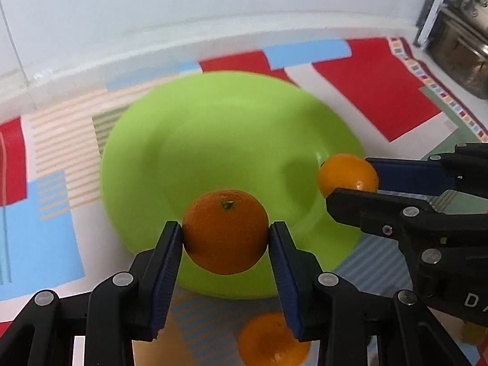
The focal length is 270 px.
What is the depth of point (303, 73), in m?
0.32
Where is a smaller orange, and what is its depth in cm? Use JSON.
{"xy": [342, 171], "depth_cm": 12.9}
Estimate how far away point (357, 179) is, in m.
0.12
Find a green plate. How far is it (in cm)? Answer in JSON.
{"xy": [258, 135], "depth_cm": 24.4}
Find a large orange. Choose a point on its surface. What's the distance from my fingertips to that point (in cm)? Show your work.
Where the fingertips would meet: at (224, 230), depth ≈ 13.1 cm
Large orange: at (224, 227), depth ≈ 10.0 cm
Forward = object depth − fingertip depth = 10.0 − 13.1 = -3.1 cm
Right of the fingertips ≈ 0.0 cm
Down from the fingertips ≈ -0.9 cm
Total distance = √(forward² + right² + down²) = √((-3.1)² + 0.0² + (-0.9)²) = 3.2 cm
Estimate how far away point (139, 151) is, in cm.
21.2
